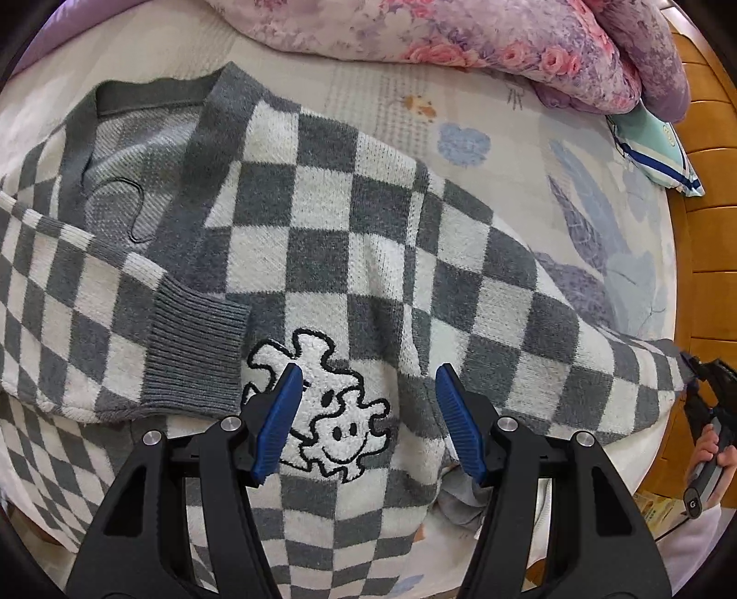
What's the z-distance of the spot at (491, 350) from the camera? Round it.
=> 18 cm
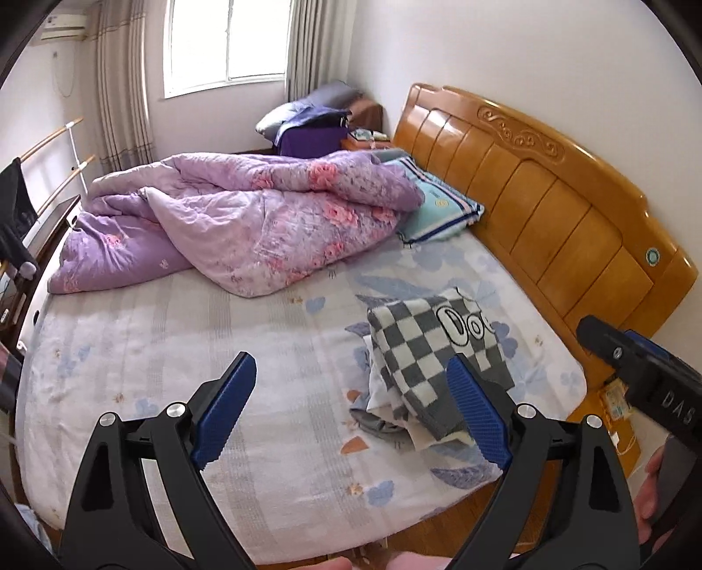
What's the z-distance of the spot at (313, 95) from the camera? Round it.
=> 235 cm
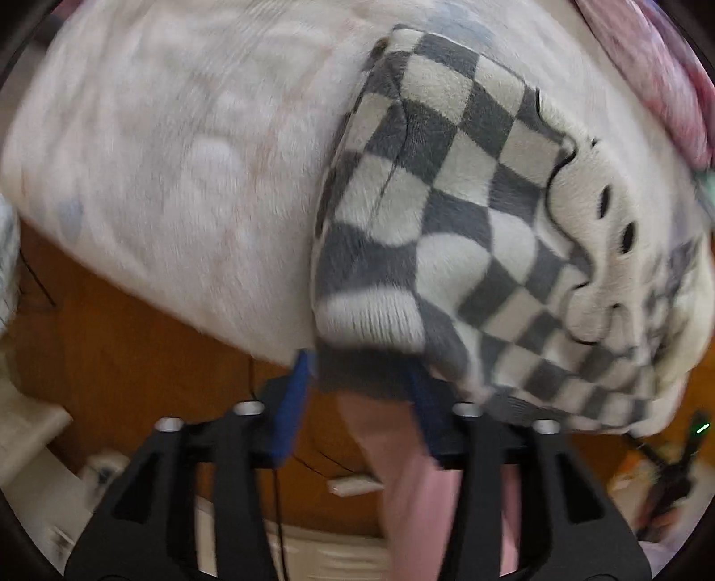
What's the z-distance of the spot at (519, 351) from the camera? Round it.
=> 15 cm
